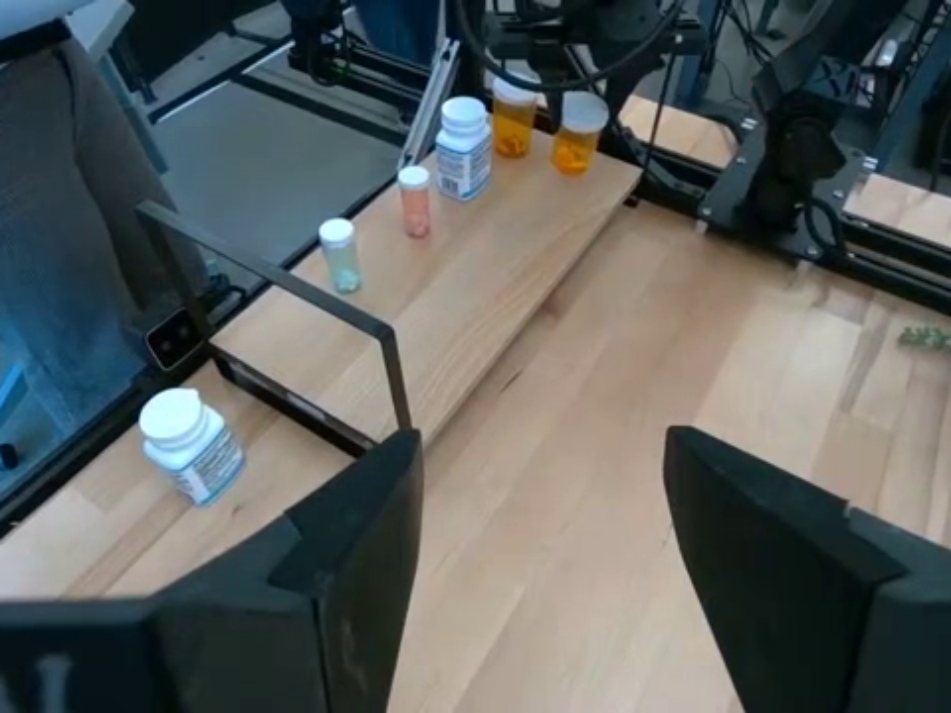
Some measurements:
Rejecting the object shown higher in the frame, which of the white cap at column 337, row 230 or the white bottle at column 191, row 446 would be chosen?
Answer:
The white bottle
Would pulling the white bottle at column 191, row 446 toward the white cap at column 337, row 230 mean dragging it to the right in the image?
Answer:
Yes
Looking from the camera, where would a wedge on the white cap at column 337, row 230 stop it from drifting sideways into the white bottle at column 191, row 446, right or left?
Answer:
Left
